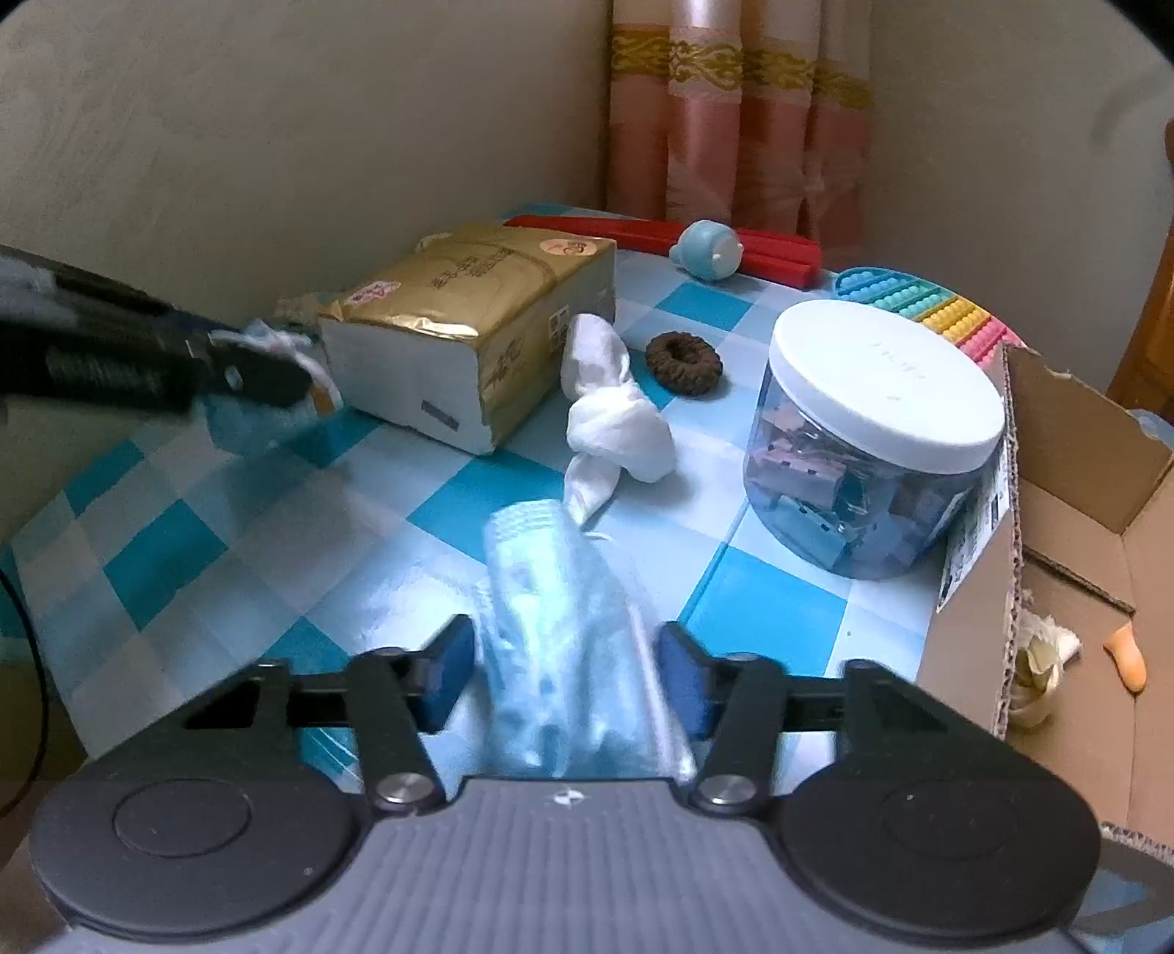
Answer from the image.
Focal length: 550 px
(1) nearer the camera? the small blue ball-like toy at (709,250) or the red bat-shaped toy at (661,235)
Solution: small blue ball-like toy
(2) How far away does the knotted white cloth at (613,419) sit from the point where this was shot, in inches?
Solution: 7.9
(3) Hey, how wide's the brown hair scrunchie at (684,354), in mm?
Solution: 40
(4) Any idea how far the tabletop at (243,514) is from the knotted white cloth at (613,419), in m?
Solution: 0.163
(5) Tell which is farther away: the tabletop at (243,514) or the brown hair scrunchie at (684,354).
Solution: brown hair scrunchie
